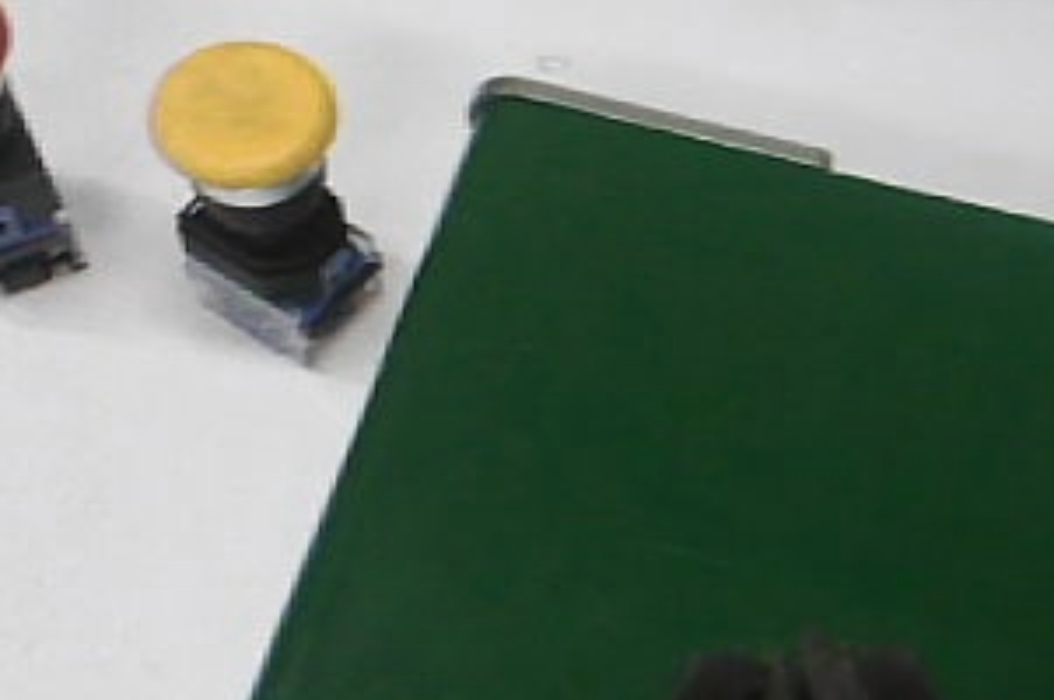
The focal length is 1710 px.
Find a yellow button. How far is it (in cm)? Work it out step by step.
Pixel: (243, 117)
Endpoints: (152, 117), (334, 117)
Span in the image = 334 - 152 = 182 px
Actual span ≈ 3.7 cm
Distance from the camera = focal length × actual span / span in the image = 1710 × 3.7 / 182 = 34.8 cm
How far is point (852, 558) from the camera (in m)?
0.33
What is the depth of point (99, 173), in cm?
43.5
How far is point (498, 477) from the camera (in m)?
0.33
